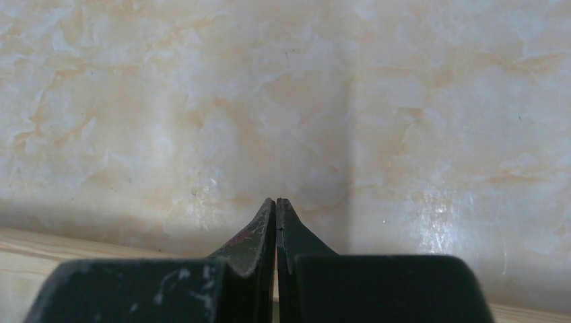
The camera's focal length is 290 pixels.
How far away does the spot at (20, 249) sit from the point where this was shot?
21.7 centimetres
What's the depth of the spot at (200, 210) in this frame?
18.0 centimetres
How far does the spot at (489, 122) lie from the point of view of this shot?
13.8 centimetres
